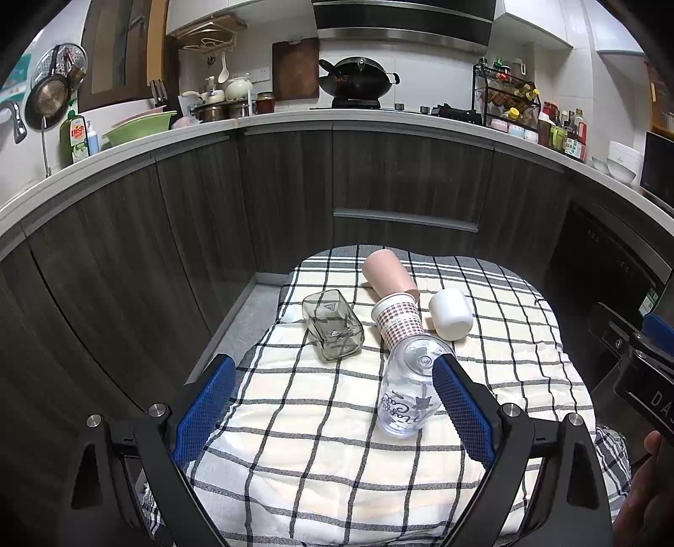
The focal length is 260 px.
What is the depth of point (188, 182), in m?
0.655
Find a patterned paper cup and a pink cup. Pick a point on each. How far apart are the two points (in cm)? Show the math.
Patterned paper cup: pixel (396, 318), depth ≈ 35.9 cm
Pink cup: pixel (384, 272), depth ≈ 45.0 cm
Difference across the image ≈ 7.0 cm
Depth difference = 45.0 − 35.9 = 9.1 cm
Distance = √(difference across the image² + depth difference²) = √(7.0² + 9.1²) = 11.5 cm
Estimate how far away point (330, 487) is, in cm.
21.8
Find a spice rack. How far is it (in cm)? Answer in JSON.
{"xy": [490, 97], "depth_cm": 90.1}
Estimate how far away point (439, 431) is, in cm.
26.9
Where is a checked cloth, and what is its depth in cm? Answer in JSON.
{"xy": [298, 464], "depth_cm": 24.1}
